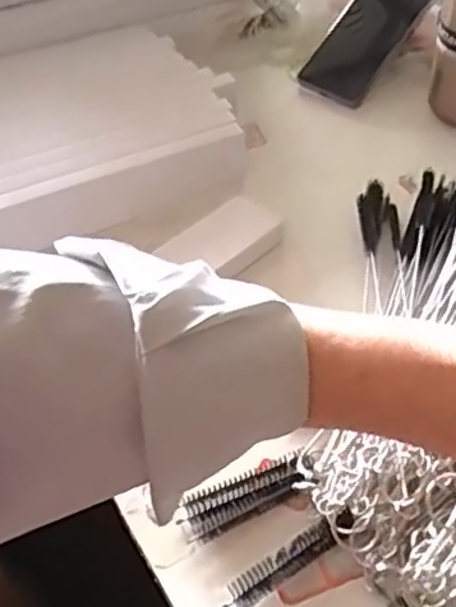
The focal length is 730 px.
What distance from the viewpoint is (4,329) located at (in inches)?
10.28

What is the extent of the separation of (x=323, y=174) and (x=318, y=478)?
1.032 feet

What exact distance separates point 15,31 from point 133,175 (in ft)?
0.774

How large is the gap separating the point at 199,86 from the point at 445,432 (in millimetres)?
449

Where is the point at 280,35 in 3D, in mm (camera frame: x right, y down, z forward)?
(57, -292, 776)

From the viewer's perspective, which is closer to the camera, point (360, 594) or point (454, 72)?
point (360, 594)

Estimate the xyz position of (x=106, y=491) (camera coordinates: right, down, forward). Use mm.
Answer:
(-47, 73, 291)

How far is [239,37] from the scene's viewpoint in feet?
2.546

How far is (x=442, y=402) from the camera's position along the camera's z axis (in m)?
0.250

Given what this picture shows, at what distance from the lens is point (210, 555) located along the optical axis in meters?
0.401

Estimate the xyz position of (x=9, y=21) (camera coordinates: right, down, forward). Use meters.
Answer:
(-0.208, -0.269, 0.683)

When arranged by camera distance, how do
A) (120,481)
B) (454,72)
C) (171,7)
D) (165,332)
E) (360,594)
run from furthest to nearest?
(171,7), (454,72), (360,594), (120,481), (165,332)

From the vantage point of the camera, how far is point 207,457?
28.5cm

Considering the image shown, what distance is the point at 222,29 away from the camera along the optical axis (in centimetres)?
76.2

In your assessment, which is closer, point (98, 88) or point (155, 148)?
point (155, 148)

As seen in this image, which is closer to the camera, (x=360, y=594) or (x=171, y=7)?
(x=360, y=594)

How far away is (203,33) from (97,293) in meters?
0.567

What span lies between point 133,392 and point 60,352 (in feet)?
0.097

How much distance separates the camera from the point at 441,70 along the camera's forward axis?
24.88 inches

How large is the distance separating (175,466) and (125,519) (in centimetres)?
15.1

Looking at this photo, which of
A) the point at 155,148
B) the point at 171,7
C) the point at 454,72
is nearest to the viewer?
the point at 155,148

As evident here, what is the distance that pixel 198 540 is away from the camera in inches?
15.94

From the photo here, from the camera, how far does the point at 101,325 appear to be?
0.862ft
